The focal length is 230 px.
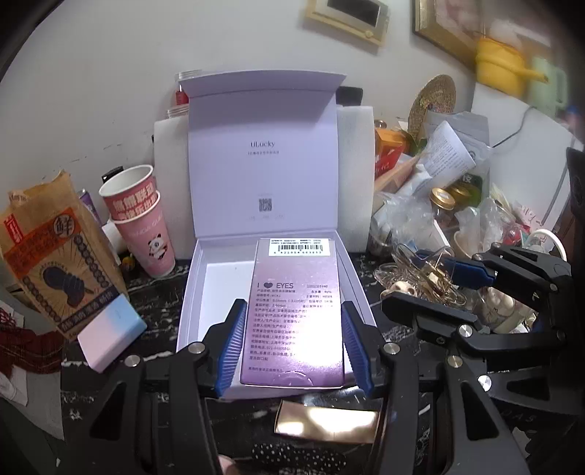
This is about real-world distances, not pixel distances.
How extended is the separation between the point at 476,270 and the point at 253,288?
0.451 feet

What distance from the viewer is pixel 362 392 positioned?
0.225 meters

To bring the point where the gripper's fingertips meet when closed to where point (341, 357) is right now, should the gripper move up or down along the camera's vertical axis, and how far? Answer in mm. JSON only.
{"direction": "down", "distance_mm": 19}

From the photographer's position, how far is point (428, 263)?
0.369ft

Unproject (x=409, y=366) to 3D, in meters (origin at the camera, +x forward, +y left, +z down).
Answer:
(0.065, -0.042, 0.043)

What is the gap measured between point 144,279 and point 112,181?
182 millimetres

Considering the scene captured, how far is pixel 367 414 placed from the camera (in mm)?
169

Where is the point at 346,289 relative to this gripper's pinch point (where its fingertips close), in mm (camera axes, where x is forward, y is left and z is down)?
(191, -81, 28)

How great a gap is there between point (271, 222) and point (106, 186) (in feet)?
0.879

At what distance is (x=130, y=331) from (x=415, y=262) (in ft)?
1.111

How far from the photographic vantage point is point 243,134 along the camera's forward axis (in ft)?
0.959

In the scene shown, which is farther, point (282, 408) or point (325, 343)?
point (282, 408)

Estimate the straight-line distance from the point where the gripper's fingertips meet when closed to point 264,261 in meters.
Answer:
0.031

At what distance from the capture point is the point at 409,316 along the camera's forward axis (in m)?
0.103

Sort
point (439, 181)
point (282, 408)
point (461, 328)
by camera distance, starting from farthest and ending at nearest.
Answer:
point (439, 181), point (282, 408), point (461, 328)

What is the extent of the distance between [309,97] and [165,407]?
0.475 meters

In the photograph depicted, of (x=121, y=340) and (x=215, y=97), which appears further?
(x=215, y=97)

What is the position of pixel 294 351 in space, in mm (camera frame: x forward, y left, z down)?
(100, -2, 50)

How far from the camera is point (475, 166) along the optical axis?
34.2 cm

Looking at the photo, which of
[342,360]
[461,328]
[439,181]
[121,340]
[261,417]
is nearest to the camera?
[461,328]

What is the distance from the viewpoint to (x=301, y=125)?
0.299m

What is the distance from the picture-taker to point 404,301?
10.2 centimetres

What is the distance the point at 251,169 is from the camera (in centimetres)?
31.0

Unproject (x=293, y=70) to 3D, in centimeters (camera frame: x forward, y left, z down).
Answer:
(22.5, -0.2, -22.9)

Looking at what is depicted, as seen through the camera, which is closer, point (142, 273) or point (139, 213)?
point (139, 213)

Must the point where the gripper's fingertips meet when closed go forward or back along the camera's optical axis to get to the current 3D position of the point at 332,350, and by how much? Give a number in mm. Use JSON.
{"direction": "back", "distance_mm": 30}

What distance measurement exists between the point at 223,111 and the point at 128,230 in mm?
220
